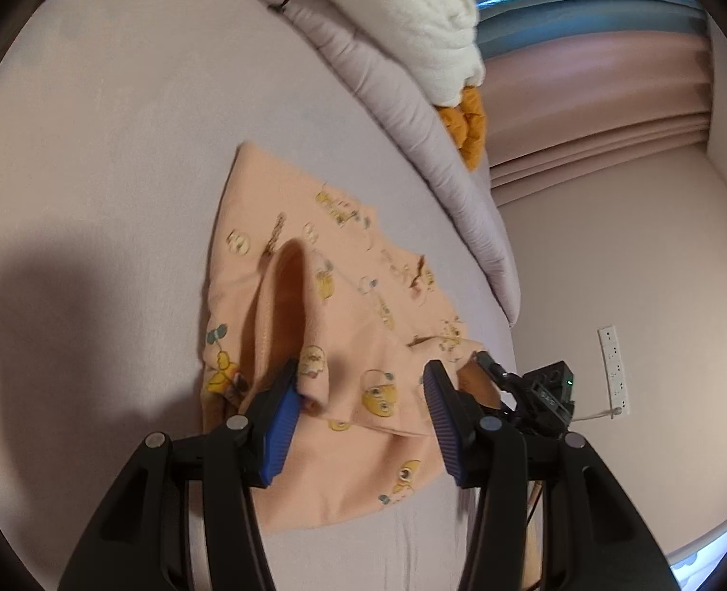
Can you see whether the spot at (456, 244) or the spot at (477, 468) is farther from the camera? Use a full sentence.
Answer: Depth comparison of the spot at (456, 244) and the spot at (477, 468): the farther is the spot at (456, 244).
Can you see whether the spot at (528, 225) or the spot at (293, 456) is farther from the camera? Use a full sentence.
Answer: Depth comparison of the spot at (528, 225) and the spot at (293, 456): the farther is the spot at (528, 225).
Can you see whether the spot at (614, 364) or the spot at (337, 177) is farther from the camera? Use a full sentence.
Answer: Depth comparison of the spot at (614, 364) and the spot at (337, 177): the farther is the spot at (614, 364).
Quick one: depth of the spot at (344, 209), in meters? Use a full sentence.
Answer: The camera is separated from the spot at (344, 209) by 0.236 m.
Determine the distance from the spot at (293, 456) to the spot at (477, 468). Measure in meters. Use a full sentence.
Answer: A straight line from the spot at (293, 456) to the spot at (477, 468) would be 0.098 m long.
What is the distance between the spot at (344, 209) and the spot at (528, 225), measured point to point, in meters? Use a full sentence.
Answer: As the crow flies, the spot at (344, 209) to the spot at (528, 225) is 1.525 m.
